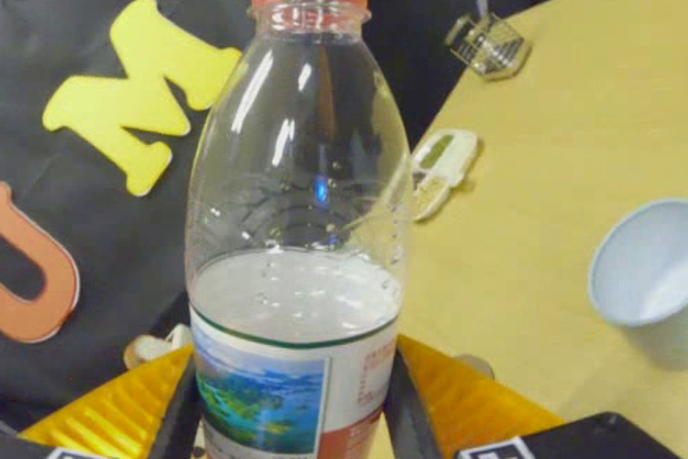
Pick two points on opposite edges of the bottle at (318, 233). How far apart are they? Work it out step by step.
Physical size ≈ 5.2 cm
Edge pixels: (187, 224), (405, 240)
Size in the image = sqrt((405 - 187)^2 + (240 - 224)^2) = 219 px
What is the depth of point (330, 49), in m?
0.104
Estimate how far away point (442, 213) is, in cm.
62.9
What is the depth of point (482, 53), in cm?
71.0
